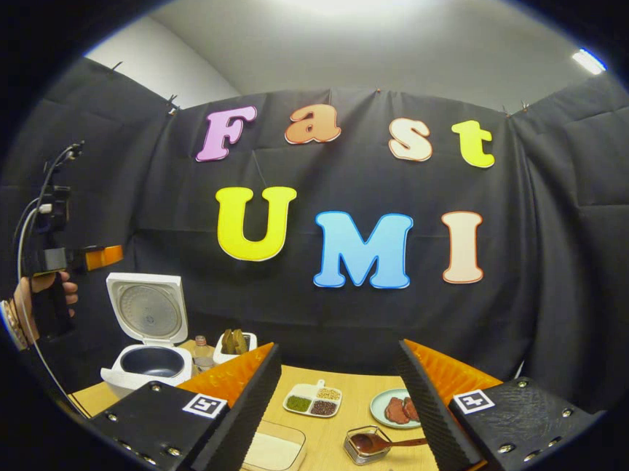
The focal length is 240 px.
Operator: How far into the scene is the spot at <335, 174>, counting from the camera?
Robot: 834 millimetres from the camera.
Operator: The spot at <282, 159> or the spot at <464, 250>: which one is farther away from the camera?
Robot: That's the spot at <282, 159>.
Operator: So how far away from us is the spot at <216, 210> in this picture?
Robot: Depth: 849 millimetres.
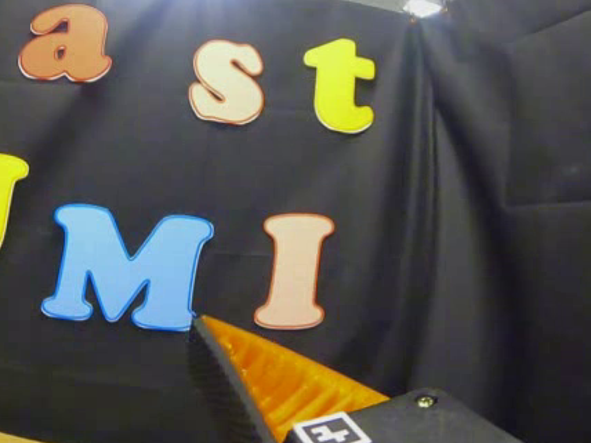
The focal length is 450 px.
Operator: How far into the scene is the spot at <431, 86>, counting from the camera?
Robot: 1208 millimetres from the camera.
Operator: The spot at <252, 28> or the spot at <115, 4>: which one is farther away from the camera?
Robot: That's the spot at <252, 28>.
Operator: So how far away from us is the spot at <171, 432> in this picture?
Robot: Depth: 920 millimetres.
